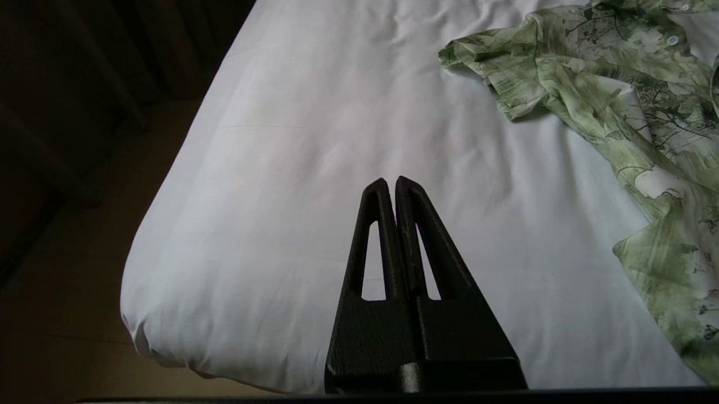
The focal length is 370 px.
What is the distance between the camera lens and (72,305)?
2.832 feet

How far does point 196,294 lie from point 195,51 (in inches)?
51.52

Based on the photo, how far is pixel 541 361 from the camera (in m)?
0.258

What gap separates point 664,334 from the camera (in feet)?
0.887

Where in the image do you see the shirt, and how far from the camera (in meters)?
[618,84], 0.397 meters

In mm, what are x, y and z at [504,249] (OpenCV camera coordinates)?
(124, 34, 305)

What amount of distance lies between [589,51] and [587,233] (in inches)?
12.32

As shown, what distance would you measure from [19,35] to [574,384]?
1.148m

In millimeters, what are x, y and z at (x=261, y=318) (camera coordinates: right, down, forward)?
(-67, 78, 256)

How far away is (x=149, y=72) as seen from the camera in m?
1.246

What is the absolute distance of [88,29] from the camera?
920 mm

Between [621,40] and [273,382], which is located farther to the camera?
[621,40]

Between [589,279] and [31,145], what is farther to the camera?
[31,145]

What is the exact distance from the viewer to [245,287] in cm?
26.4

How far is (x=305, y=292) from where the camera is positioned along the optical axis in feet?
0.865

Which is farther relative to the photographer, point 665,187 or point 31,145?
point 31,145

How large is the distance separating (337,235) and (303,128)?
12.8 cm

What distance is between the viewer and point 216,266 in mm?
269
